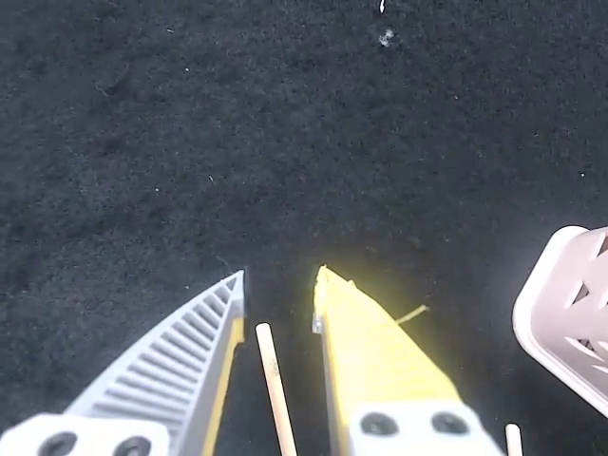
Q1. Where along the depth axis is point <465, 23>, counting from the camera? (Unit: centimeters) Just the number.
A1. 23.1

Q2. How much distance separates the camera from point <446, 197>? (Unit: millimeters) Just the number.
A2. 211

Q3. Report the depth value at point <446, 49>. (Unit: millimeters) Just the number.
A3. 225

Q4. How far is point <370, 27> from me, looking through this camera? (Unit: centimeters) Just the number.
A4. 21.8

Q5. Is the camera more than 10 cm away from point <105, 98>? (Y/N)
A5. Y.

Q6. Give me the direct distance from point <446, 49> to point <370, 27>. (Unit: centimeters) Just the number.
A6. 4.2

